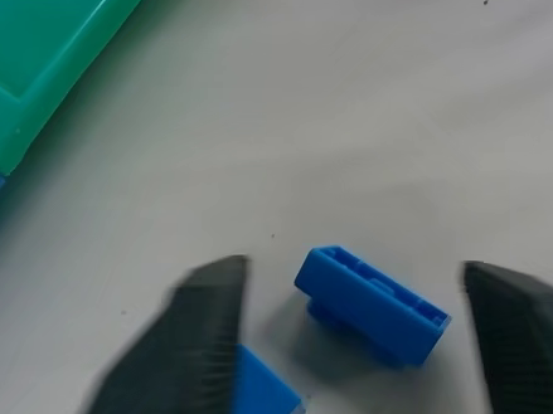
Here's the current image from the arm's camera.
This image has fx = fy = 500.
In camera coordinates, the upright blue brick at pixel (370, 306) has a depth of 4.0 in.
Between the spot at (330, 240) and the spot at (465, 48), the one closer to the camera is the spot at (330, 240).
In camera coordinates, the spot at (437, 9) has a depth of 6.2 in.
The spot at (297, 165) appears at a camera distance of 5.4 in.
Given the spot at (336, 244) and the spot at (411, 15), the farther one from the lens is the spot at (411, 15).
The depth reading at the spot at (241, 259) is 4.7 in.
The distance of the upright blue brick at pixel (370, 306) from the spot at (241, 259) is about 1.4 in.
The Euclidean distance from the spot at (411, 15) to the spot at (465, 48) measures 0.9 in.
